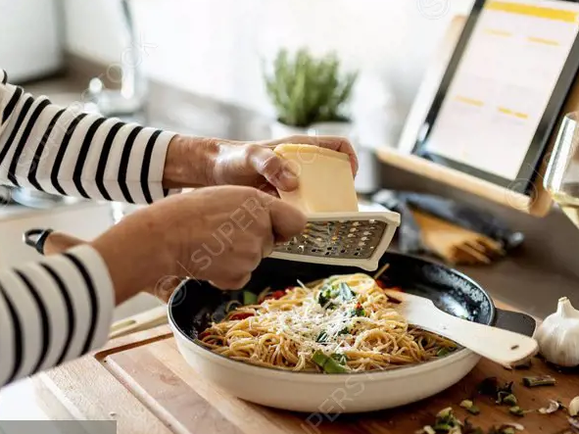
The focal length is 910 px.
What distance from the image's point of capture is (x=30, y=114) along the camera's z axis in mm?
1028

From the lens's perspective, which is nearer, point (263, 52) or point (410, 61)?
point (410, 61)

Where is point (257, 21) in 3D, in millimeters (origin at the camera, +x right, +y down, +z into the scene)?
(-68, -414, 1944)

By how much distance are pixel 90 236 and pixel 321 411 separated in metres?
1.07

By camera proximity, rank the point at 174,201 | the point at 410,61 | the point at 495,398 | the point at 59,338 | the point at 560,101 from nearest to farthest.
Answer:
the point at 59,338, the point at 174,201, the point at 495,398, the point at 560,101, the point at 410,61

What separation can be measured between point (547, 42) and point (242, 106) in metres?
0.90

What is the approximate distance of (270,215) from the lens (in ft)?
2.69

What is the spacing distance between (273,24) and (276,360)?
109 cm

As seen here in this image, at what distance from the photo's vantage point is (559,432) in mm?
879

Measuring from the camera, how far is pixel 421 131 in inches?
56.2

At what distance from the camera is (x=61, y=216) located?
72.0 inches

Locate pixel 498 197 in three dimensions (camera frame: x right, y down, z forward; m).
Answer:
(0.30, -0.03, 1.28)

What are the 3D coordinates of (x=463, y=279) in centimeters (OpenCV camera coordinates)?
(21, 8, 110)

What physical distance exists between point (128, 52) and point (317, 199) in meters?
1.35

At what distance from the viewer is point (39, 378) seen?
104 centimetres

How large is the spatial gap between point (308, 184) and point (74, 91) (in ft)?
6.00

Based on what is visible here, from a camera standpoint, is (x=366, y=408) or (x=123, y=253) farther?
(x=366, y=408)

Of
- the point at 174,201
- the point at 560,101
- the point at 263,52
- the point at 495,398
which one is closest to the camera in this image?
the point at 174,201

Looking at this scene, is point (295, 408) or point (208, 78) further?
point (208, 78)

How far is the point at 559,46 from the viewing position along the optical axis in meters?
1.24

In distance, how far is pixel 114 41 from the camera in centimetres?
248

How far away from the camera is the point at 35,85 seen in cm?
270

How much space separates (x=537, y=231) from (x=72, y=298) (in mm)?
885
